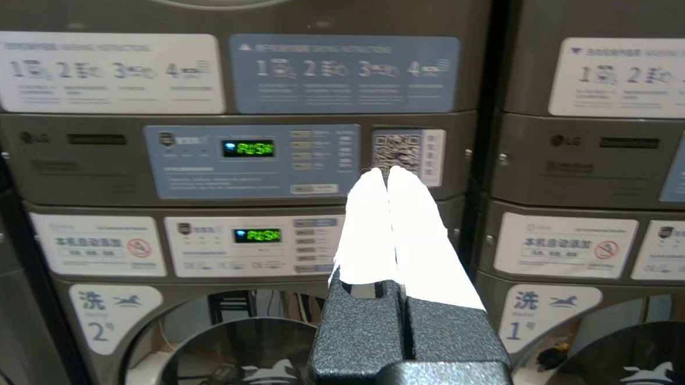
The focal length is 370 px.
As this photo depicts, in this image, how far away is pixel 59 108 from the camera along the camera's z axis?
1.614ft

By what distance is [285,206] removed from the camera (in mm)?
549

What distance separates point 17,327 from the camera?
2.179ft

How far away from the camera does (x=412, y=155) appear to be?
20.83 inches

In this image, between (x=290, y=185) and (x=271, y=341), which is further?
(x=271, y=341)

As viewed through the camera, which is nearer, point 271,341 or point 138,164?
point 138,164

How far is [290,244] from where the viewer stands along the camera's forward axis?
0.572 metres

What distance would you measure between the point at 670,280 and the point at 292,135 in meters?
0.631

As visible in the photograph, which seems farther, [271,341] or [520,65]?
[271,341]

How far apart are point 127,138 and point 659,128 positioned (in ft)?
2.303

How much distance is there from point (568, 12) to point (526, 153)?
18.0 cm

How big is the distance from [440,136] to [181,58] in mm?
348

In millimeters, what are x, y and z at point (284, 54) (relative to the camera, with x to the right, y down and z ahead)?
(-71, -170, 466)

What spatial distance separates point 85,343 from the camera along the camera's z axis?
0.658 metres

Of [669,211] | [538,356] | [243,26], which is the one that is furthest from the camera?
[538,356]

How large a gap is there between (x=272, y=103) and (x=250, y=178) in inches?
4.30

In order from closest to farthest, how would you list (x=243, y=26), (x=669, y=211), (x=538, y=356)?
(x=243, y=26) < (x=669, y=211) < (x=538, y=356)

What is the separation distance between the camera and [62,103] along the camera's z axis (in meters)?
0.489

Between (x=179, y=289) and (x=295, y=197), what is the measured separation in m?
0.250

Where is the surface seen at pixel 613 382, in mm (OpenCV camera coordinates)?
(532, 375, 711)

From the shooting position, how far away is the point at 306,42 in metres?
0.462

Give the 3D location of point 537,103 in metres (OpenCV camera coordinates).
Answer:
(0.260, -0.118, 0.492)

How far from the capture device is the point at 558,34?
453mm
